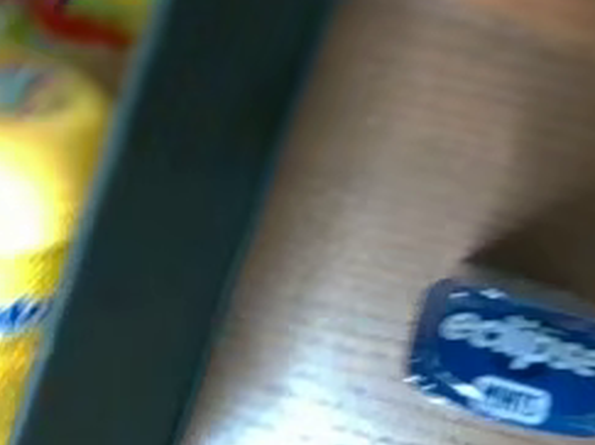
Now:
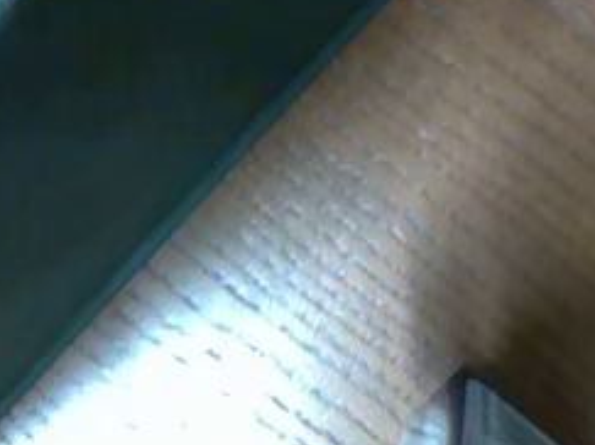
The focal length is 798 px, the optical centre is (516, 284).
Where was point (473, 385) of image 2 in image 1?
[470, 263]
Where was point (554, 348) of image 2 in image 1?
[514, 221]
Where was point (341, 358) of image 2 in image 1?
[383, 286]
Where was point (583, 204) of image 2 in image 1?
[491, 122]
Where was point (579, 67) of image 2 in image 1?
[450, 40]
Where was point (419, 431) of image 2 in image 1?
hidden
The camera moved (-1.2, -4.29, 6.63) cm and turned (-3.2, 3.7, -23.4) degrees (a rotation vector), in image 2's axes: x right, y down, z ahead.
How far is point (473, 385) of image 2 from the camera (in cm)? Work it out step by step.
Same point in image 1: (470, 263)
Lens distortion: small
Without the rotation = (470, 263) rotated by (3.2, -3.7, 23.4) degrees = (440, 192)
Disparity in y = 192 - 385 = -193 px
Pixels from centre = 192 - 284 = -92 px
Depth = (focal length * move down - pixels from centre * move ahead) / disparity = (798 * (-4.29) - (-92) * 6.63) / (-193) = (-3423.42 - (-609.96)) / (-193) = -2813.46 / (-193) = 14.6 cm
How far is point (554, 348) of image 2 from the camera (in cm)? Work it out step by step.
Same point in image 1: (514, 221)
Lens distortion: small
Without the rotation = (514, 221) rotated by (3.2, -3.7, 23.4) degrees = (498, 171)
Disparity in y = 171 - 348 = -177 px
Pixels from centre = 171 - 284 = -113 px
Depth = (focal length * move down - pixels from centre * move ahead) / disparity = (798 * (-4.29) - (-113) * 6.63) / (-177) = (-3423.42 - (-749.19)) / (-177) = -2674.23 / (-177) = 15.1 cm
